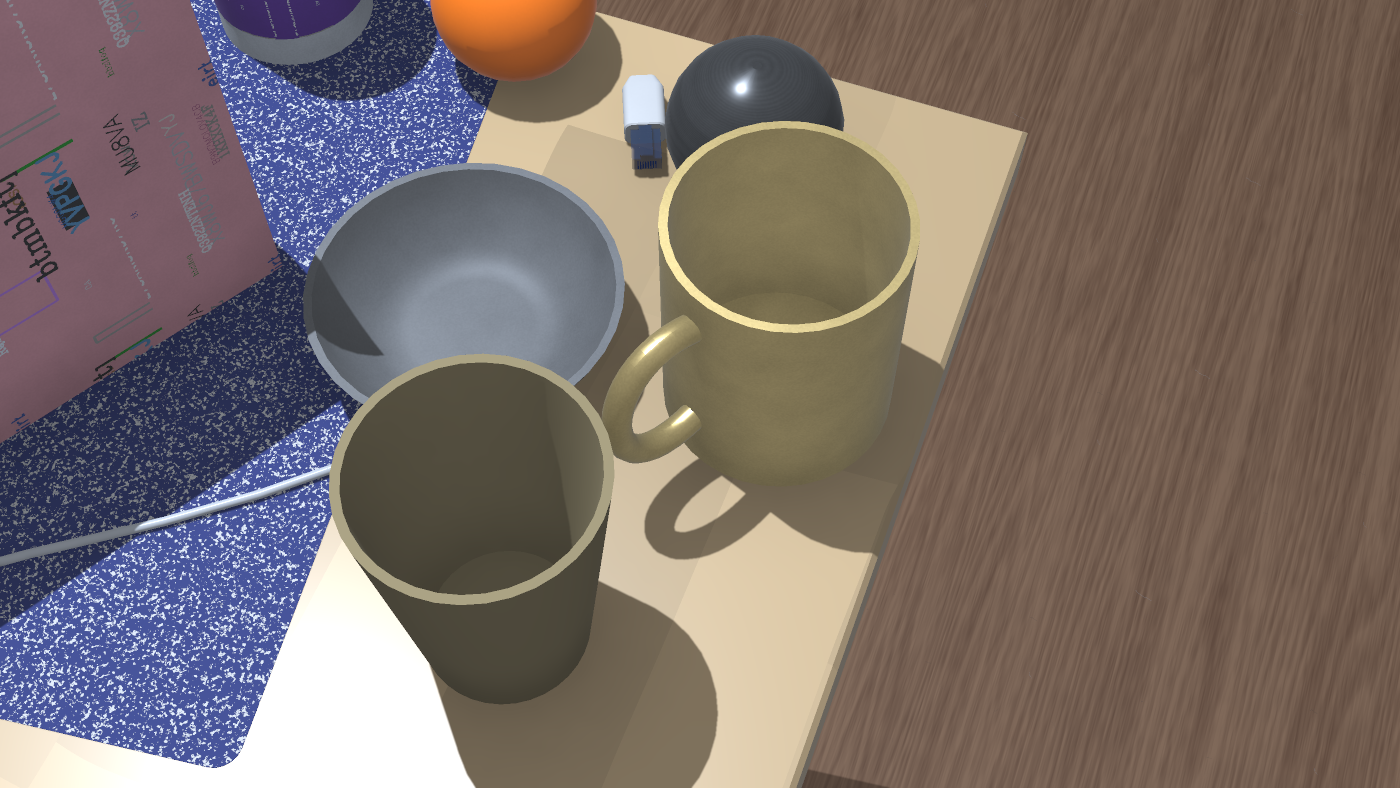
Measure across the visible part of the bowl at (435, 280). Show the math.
Real size ≈ 11.2 cm
Opposite edges: (304, 292), (621, 265)
Size in pixels = sqrt((621 - 304)^2 + (292 - 265)^2) = 318 px
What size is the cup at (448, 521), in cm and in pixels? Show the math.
Real size ≈ 7.8 cm
Opposite edges: (330, 503), (603, 546)
Size in pixels = sqrt((603 - 330)^2 + (546 - 503)^2) = 276 px
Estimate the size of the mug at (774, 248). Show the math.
Real size ≈ 12.5 cm
Opposite edges: (733, 477), (798, 122)
Size in pixels = sqrt((798 - 733)^2 + (477 - 122)^2) = 361 px
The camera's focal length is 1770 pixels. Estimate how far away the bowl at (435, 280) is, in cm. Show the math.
Depth = focal length * real size / size in pixels = 1770 * 11.2 / 318 = 62.3 cm
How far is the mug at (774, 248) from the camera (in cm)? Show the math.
Depth = focal length * real size / size in pixels = 1770 * 12.5 / 361 = 61.3 cm
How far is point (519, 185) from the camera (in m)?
0.651
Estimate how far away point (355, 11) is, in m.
0.715
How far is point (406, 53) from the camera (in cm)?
72.1
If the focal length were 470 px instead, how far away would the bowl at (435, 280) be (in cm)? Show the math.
Depth = focal length * real size / size in pixels = 470 * 11.2 / 318 = 16.6 cm
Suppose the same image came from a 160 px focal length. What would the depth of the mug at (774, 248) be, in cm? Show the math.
Depth = focal length * real size / size in pixels = 160 * 12.5 / 361 = 5.5 cm
